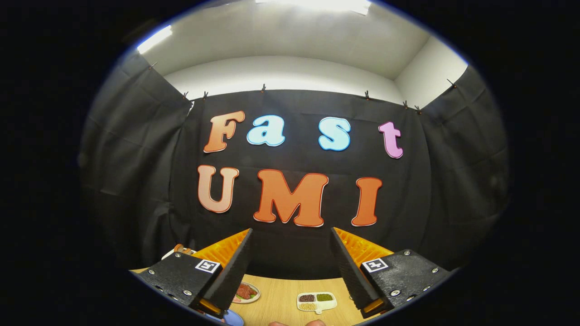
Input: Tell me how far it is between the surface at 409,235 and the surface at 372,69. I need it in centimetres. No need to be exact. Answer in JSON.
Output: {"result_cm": 291}
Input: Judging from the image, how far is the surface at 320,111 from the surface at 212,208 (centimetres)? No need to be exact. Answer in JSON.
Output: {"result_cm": 100}
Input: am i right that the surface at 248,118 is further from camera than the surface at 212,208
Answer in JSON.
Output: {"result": true}
